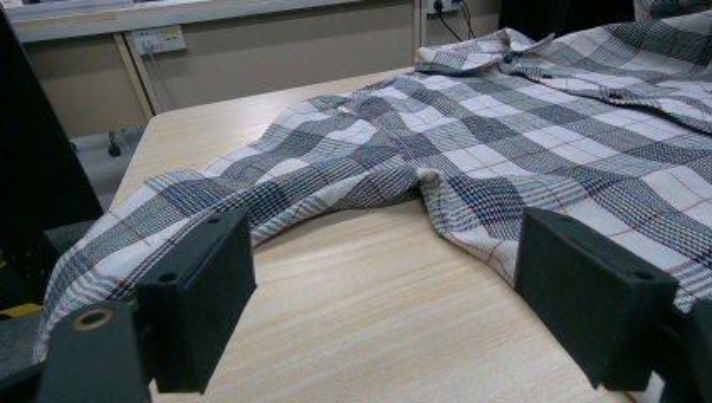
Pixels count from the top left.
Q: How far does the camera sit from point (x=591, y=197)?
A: It's 0.207 meters away.
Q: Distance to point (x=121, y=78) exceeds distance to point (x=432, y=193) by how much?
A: Point (x=121, y=78) is farther by 1.165 meters.
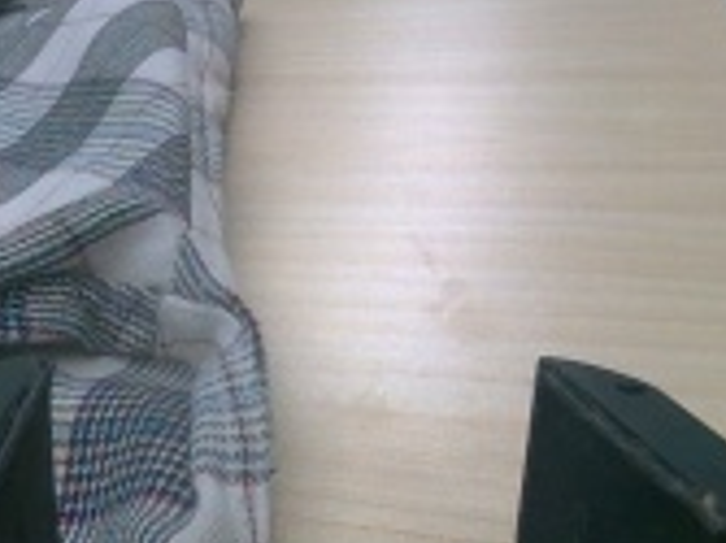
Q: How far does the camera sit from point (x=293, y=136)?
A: It's 0.312 meters away.
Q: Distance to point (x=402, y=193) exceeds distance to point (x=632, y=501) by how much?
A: Point (x=402, y=193) is farther by 0.191 meters.
